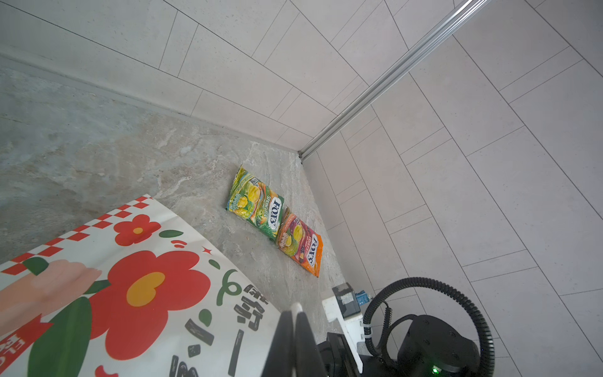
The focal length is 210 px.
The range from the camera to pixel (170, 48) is 419 millimetres.
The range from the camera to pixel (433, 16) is 544 millimetres.
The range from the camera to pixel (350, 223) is 766 millimetres.
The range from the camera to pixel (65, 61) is 382 millimetres.
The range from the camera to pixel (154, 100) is 497 millimetres.
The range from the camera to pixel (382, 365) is 285 millimetres.
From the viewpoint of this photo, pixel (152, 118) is 466 millimetres away.
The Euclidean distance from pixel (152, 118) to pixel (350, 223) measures 654 millimetres.
